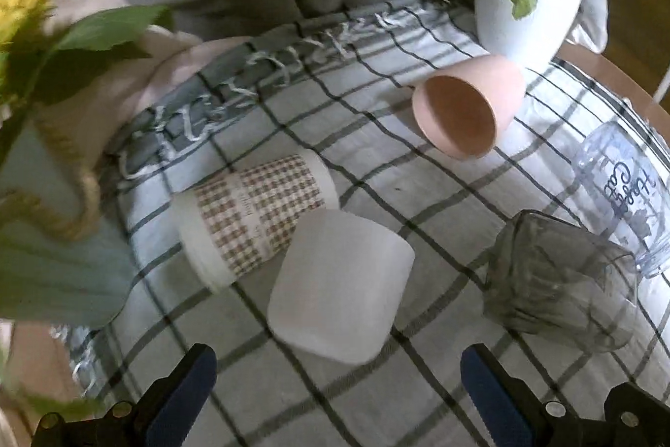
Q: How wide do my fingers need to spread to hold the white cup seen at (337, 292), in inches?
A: 2.5 in
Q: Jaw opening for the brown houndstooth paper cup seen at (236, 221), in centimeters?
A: 5.4 cm
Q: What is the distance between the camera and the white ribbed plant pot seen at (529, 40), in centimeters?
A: 23.5 cm
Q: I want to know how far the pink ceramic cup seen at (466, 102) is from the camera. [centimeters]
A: 19.5 cm
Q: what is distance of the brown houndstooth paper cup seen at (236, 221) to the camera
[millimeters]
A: 159 mm
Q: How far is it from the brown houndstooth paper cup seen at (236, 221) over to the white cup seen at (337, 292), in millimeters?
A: 70 mm
